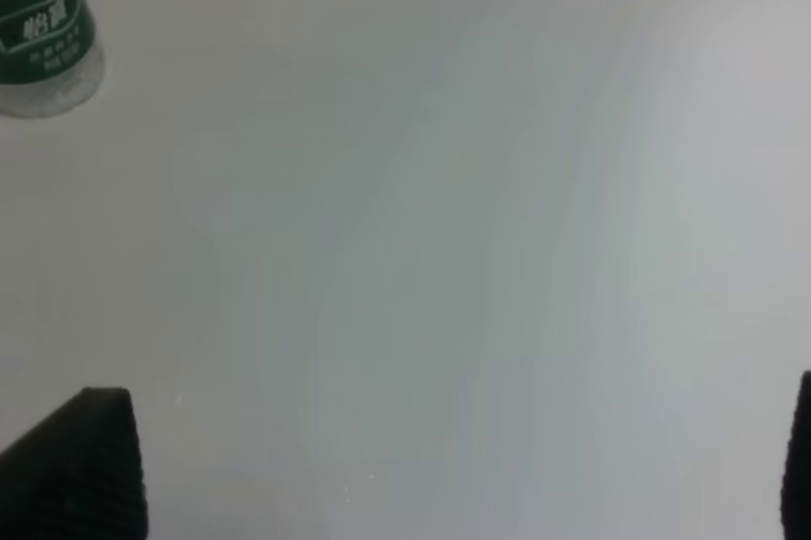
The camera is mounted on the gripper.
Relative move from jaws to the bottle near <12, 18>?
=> left 159 mm, up 1 mm, forward 288 mm
